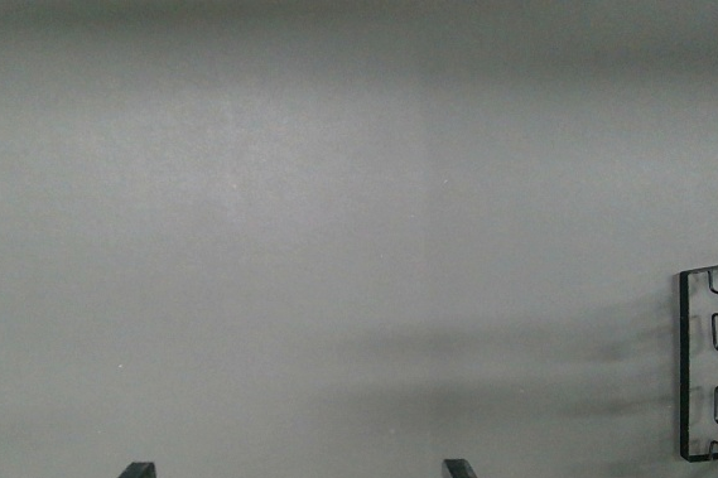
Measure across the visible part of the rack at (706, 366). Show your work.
True size ≈ 23.0 cm
Opposite edges: (702, 268), (702, 460)
Size in pixels = 460 − 268 = 192 px
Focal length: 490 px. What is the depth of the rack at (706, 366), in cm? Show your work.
Depth = focal length × true size / size in pixels = 490 × 23.0 / 192 = 58.7 cm
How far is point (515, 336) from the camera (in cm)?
55.6
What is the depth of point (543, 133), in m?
0.517
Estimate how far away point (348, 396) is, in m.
0.572
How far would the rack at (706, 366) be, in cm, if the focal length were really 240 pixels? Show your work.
Depth = focal length × true size / size in pixels = 240 × 23.0 / 192 = 28.8 cm
